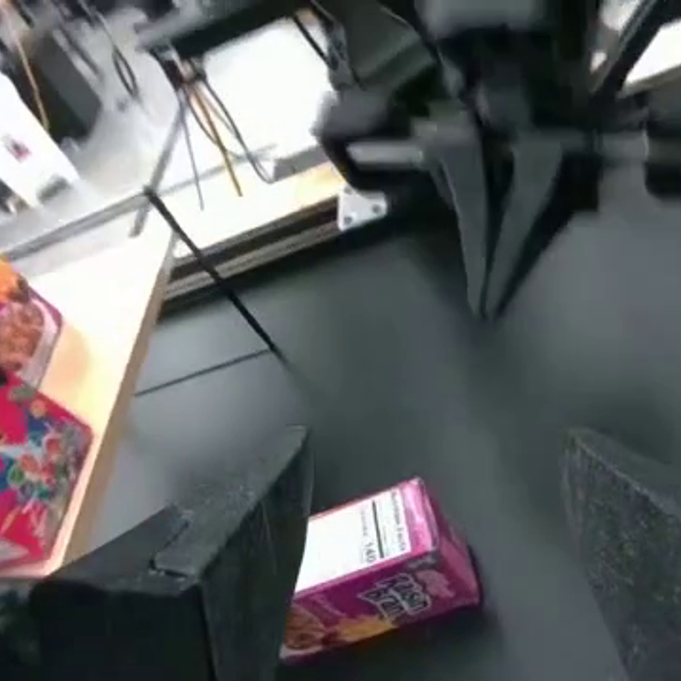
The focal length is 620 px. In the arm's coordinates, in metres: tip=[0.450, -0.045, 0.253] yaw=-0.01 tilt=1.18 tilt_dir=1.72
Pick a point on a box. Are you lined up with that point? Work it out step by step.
Box: pixel (381, 560)
Where the gripper would land if it went straight down: below the image
Gap right in the image ≈ -0.080 m
Gap up in the image ≈ 0.074 m
Image right, in the arm's axes = (cos(yaw), sin(yaw)) = (cos(-0.01), sin(-0.01)) = (1.000, -0.010)
Image up, in the arm's axes = (-sin(yaw), cos(yaw)) = (0.010, 1.000)
Move = gap right × image right + gap up × image up = -0.080 × (1.000, -0.010) + 0.074 × (0.010, 1.000) = (-0.079, 0.075) m
New position = tip + move = (0.450, -0.045) + (-0.079, 0.075) = (0.371, 0.030) m
Distance to move = √((-0.079)² + 0.075²) = 0.109 m
Lined up (within 0.02 m)? 0.109 ≥ 0.02, so no
